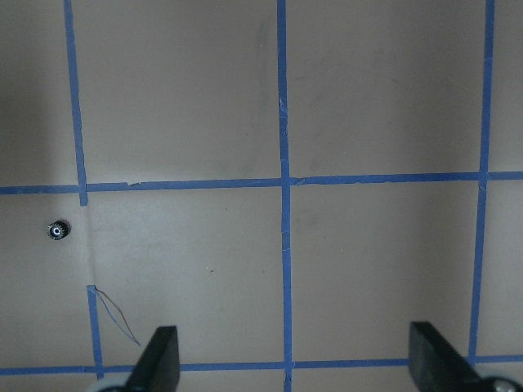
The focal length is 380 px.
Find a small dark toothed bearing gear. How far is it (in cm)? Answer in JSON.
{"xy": [59, 229], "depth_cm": 46.1}
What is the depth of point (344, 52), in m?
0.433
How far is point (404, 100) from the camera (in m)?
0.440
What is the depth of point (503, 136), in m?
0.446
